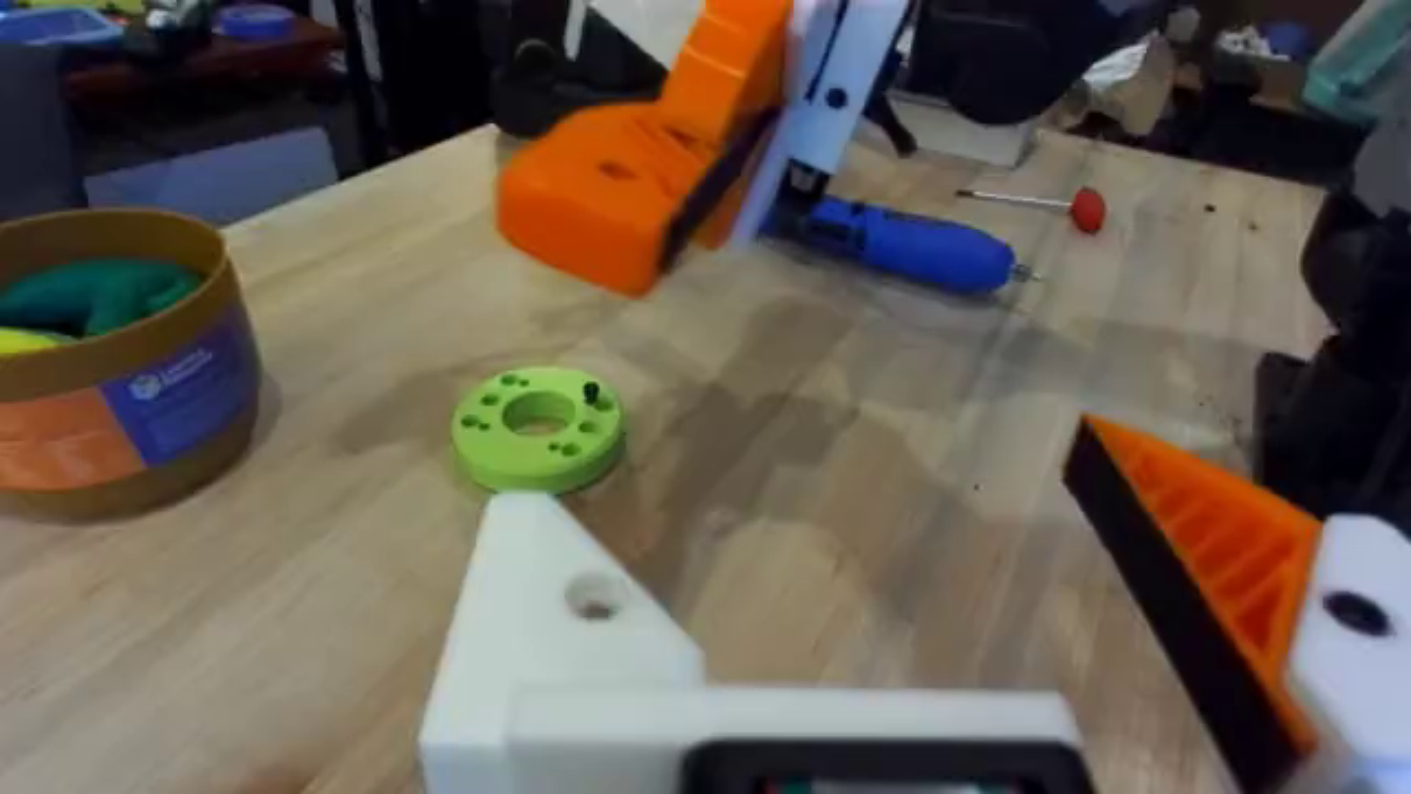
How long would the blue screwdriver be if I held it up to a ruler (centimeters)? 15.8 centimeters.
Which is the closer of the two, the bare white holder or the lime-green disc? The bare white holder.
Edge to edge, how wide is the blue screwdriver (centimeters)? 4.5 centimeters.
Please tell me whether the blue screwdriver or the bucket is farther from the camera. The blue screwdriver.
